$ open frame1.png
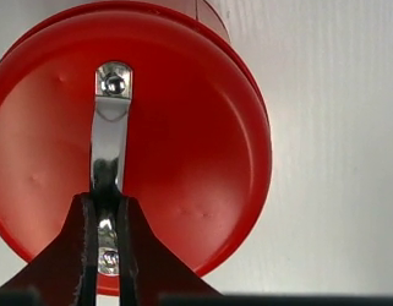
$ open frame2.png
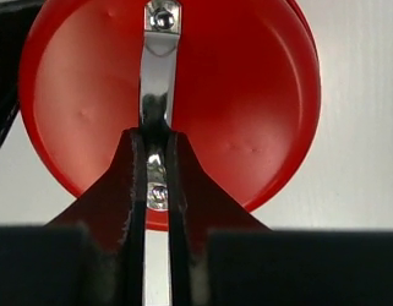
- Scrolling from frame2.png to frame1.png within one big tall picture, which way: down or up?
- Up
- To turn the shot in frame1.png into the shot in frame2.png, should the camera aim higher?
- No
